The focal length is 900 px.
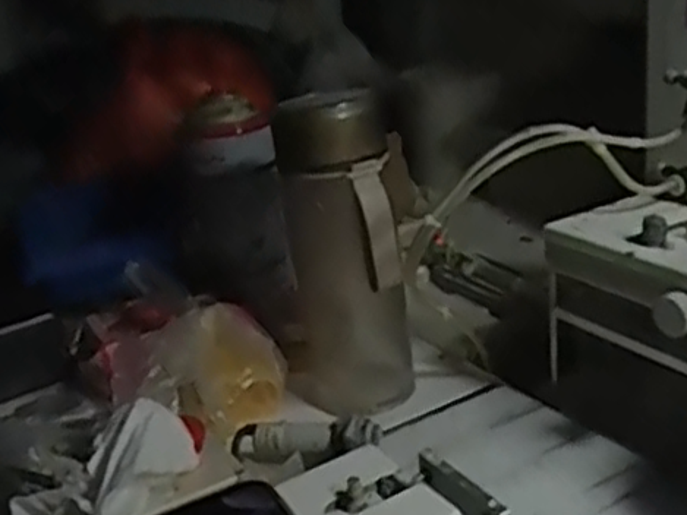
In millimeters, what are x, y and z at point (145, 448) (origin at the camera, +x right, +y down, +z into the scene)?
(-91, 88, 415)

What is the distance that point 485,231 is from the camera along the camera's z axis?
899 millimetres

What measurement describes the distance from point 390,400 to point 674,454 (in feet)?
0.61

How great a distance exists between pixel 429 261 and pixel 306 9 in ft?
1.59

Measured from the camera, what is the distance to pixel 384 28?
1292mm

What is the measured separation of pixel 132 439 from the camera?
42.0cm

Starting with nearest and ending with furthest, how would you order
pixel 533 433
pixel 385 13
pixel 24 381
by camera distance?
pixel 533 433
pixel 24 381
pixel 385 13

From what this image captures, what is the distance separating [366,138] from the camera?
21.07 inches

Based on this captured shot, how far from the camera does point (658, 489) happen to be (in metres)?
0.44

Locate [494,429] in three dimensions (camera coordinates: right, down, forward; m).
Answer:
(0.084, 0.096, 0.504)

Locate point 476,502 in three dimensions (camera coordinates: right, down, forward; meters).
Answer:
(0.061, 0.113, 0.415)

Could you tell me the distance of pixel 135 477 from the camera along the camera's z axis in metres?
0.41

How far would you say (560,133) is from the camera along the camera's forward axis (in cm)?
45.0

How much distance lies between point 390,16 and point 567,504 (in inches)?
38.35

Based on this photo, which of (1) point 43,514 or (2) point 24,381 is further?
(2) point 24,381

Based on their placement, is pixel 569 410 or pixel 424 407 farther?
pixel 424 407

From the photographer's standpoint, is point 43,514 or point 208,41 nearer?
point 43,514

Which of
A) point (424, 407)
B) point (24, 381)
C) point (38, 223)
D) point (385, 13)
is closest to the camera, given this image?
point (424, 407)

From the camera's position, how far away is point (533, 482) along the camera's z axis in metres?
0.46

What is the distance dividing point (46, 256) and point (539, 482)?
43.6 cm

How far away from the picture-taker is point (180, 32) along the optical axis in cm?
77.7

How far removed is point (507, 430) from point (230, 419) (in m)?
0.17

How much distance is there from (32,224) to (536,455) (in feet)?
1.67
